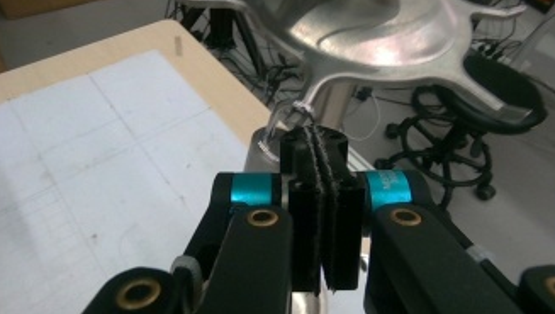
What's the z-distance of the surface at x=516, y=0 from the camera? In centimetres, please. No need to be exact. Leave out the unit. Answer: 235
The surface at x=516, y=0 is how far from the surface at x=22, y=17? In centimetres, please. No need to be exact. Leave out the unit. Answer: 285
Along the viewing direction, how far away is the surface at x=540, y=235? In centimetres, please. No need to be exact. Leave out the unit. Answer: 131
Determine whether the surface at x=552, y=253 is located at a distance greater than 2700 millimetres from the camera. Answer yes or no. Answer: No
